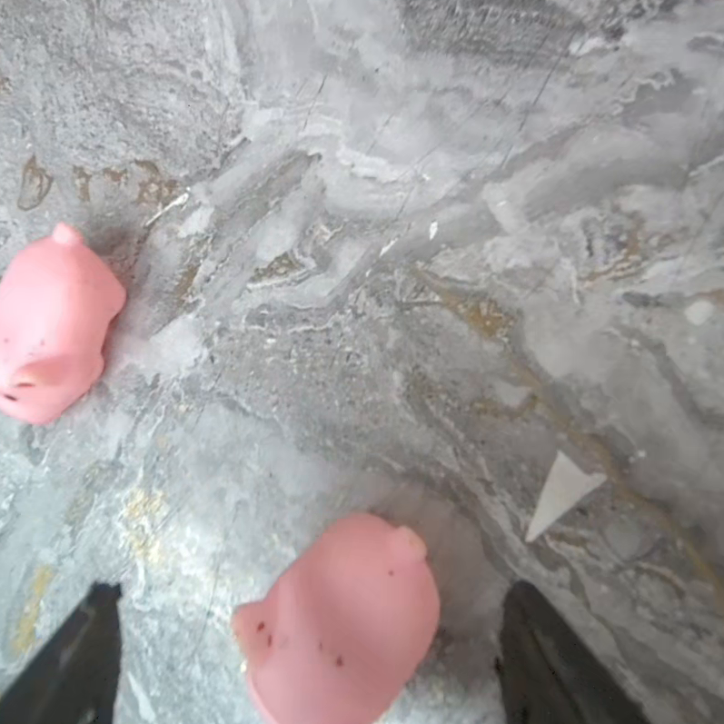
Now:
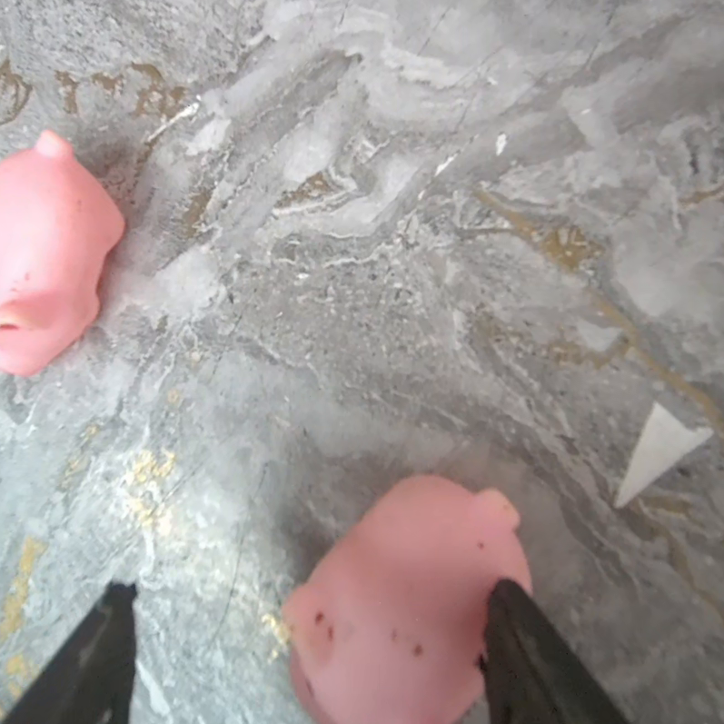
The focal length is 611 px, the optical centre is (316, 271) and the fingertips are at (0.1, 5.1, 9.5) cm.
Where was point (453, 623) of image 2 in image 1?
[370, 638]
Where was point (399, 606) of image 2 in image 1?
[326, 623]
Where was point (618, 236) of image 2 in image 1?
[527, 309]
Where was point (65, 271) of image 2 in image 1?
[74, 338]
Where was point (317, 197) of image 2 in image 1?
[283, 274]
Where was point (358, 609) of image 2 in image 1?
[294, 623]
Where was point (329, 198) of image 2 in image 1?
[293, 274]
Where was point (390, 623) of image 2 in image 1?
[318, 637]
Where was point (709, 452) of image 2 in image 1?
[603, 494]
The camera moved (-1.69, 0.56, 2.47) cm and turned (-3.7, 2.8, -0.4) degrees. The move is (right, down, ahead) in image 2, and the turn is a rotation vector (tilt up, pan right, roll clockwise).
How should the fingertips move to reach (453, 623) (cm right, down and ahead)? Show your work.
Match in image 1: (370, 638)
Lens distortion: small
Corrected for the turn = (370, 638) rotated by (3.7, -2.8, 0.4) degrees = (336, 586)
Shift in x = 336 - 453 = -117 px
Pixels from centre = 336 - 316 = 20 px
Depth = (focal length * move right - pixels from centre * move ahead) / shift = (611 * (-1.69) - 20 * 2.47) / (-117) = (-1032.59 - 49.4) / (-117) = -1081.99 / (-117) = 9.2 cm
Right of the camera: about 2.1 cm
Down from the camera: about 5.0 cm
From the fingertips = (right, down, depth) - fingertips = (2.1, 5.0, 9.2) - (0.1, 5.1, 9.5) = (2.0, -0.1, -0.3) cm
Between the fingers? maybe
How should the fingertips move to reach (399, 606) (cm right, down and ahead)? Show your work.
Match in image 1: (326, 623)
Lens distortion: small
Corrected for the turn = (326, 623) rotated by (3.7, -2.8, 0.4) degrees = (294, 572)
Shift in x = 294 - 399 = -105 px
Pixels from centre = 294 - 316 = -22 px
Depth = (focal length * move right - pixels from centre * move ahead) / shift = (611 * (-1.69) - (-22) * 2.47) / (-105) = (-1032.59 - (-54.34)) / (-105) = -978.25 / (-105) = 9.3 cm
Right of the camera: about 1.3 cm
Down from the camera: about 4.8 cm
From the fingertips = (right, down, depth) - fingertips = (1.3, 4.8, 9.3) - (0.1, 5.1, 9.5) = (1.2, -0.3, -0.2) cm
Between the fingers? yes
